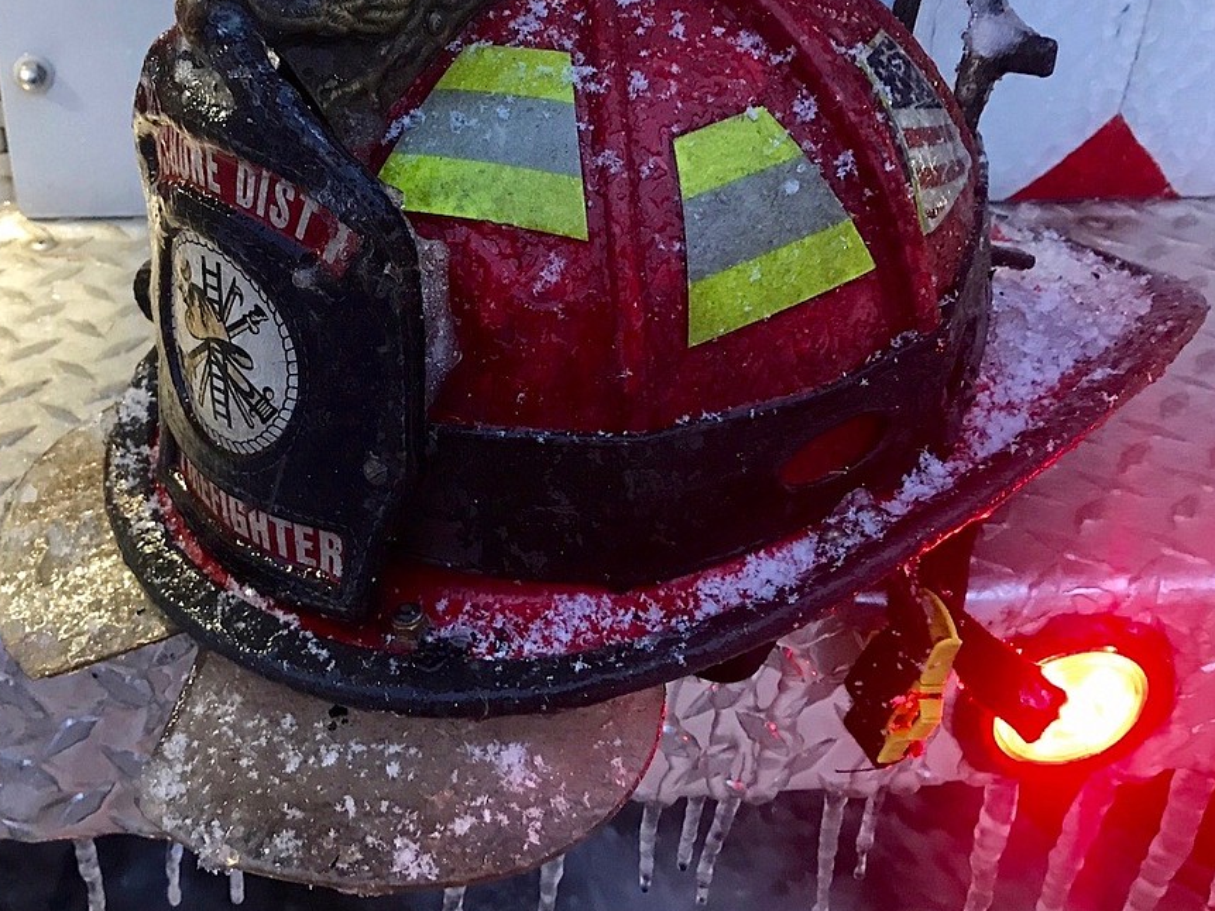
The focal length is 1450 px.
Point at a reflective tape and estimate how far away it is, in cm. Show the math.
Position in the image: (757, 226)
Opposite edges: (735, 116), (774, 313)
Size in the image = sqrt((774 - 735)**2 + (313 - 116)**2) = 201 px
Real size ~ 5.4 cm
Depth = focal length * real size / size in the image = 1450 * 5.4 / 201 = 39.0 cm
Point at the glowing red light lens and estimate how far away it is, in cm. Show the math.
Position in the image: (1084, 710)
Opposite edges: (1013, 759), (1140, 666)
Size in the image = sqrt((1140 - 1013)**2 + (759 - 666)**2) = 157 px
Real size ~ 5.4 cm
Depth = focal length * real size / size in the image = 1450 * 5.4 / 157 = 49.9 cm
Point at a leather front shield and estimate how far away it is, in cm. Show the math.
Position in the image: (275, 319)
Opposite edges: (216, 2), (335, 615)
Size in the image = sqrt((335 - 216)**2 + (615 - 2)**2) = 624 px
Real size ~ 16.5 cm
Depth = focal length * real size / size in the image = 1450 * 16.5 / 624 = 38.3 cm
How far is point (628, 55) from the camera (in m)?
0.390
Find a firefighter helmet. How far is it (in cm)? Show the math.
Position in the image: (538, 294)
Opposite edges: (129, 550), (920, 57)
Size in the image = sqrt((920 - 129)**2 + (550 - 57)**2) = 932 px
Real size ~ 25.4 cm
Depth = focal length * real size / size in the image = 1450 * 25.4 / 932 = 39.5 cm
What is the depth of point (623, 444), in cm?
38.6
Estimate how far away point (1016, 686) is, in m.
0.447
